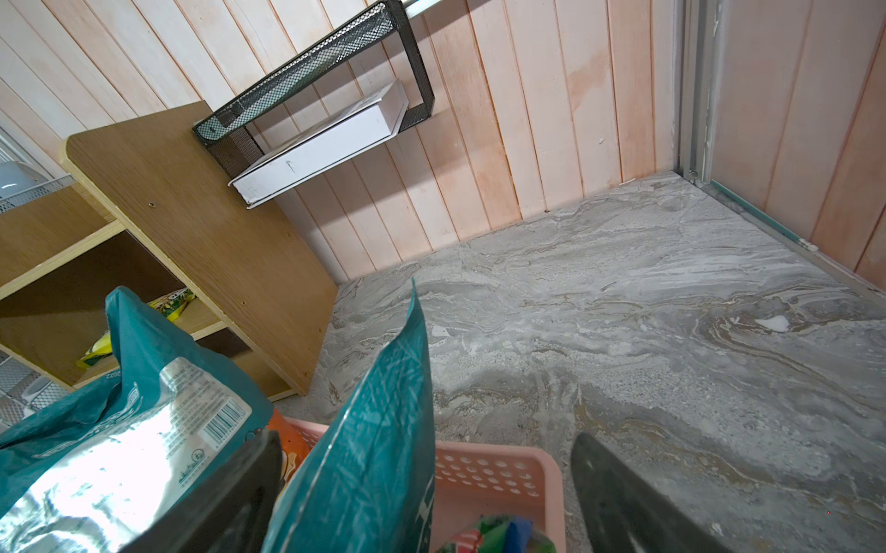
Input: I want to know the distance between the gripper fingertips and the pink basket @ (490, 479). I need it in inches. Reply in plain English.
Output: About 8.3 inches straight-line.
Input: so is the bag @ (103, 459) left of the tool tip or what
Output: Yes
Input: Depth to the bag @ (103, 459), please. I need it in inches. Reply in plain English.
Output: 7.2 inches.
